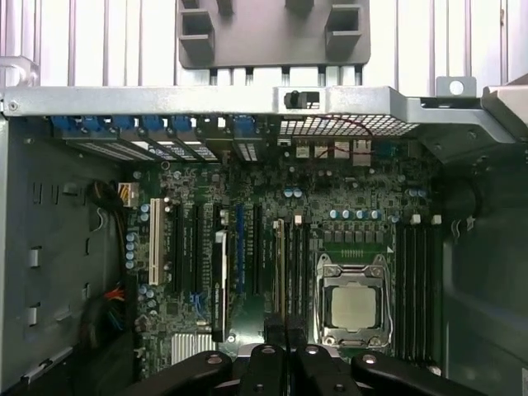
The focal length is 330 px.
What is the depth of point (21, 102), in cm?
18.6
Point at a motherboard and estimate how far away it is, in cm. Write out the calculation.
Position in the image: (318, 234)
Opposite edges: (126, 263), (440, 248)
Span in the image = √((440 − 126)² + (263 − 248)²) = 314 px
Real span ≈ 31.7 cm
Distance from the camera = focal length × real span ÷ span in the image = 330 × 31.7 ÷ 314 = 33.3 cm
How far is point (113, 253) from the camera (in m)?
0.325
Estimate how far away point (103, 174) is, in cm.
30.3
